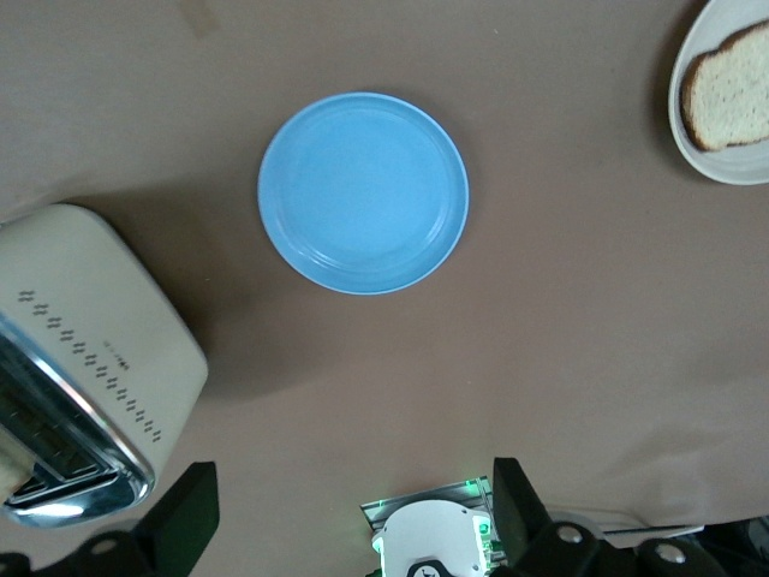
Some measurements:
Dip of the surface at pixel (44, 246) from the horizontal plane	88 degrees
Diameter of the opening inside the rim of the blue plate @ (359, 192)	19 centimeters
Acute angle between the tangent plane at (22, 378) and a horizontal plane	6 degrees
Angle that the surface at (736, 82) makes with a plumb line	88 degrees
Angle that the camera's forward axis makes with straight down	29 degrees
